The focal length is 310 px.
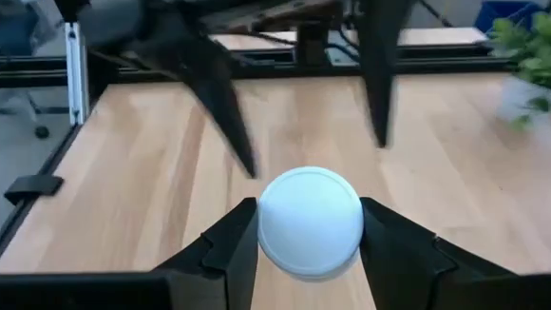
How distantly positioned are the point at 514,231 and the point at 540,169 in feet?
0.38

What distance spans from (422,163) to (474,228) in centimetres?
9.9

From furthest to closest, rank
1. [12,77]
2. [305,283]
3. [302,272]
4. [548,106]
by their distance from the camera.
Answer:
[12,77] → [548,106] → [305,283] → [302,272]

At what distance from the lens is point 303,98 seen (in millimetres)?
494

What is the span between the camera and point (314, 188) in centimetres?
10.3

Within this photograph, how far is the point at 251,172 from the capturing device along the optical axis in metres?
0.16

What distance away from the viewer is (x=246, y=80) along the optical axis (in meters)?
0.53

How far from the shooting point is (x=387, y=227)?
0.08 metres

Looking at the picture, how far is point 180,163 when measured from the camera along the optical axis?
15.65 inches

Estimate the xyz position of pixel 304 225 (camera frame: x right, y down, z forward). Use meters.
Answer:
(0.009, 0.022, 0.097)

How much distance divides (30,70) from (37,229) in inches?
13.64

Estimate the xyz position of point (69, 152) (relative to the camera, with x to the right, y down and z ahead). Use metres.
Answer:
(-0.278, -0.003, 0.413)

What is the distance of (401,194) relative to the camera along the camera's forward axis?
35.6 cm

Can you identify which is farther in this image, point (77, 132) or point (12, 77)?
point (12, 77)

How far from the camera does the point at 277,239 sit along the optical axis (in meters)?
0.10

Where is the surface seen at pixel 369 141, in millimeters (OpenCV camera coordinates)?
(128, -19, 422)

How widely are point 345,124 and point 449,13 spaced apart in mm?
2942

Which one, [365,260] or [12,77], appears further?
[12,77]

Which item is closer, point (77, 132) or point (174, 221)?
point (174, 221)

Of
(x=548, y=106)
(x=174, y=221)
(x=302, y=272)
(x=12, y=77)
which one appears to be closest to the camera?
(x=302, y=272)

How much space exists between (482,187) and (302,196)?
0.35m

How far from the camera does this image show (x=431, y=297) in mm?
60

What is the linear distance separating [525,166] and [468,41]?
1.047ft
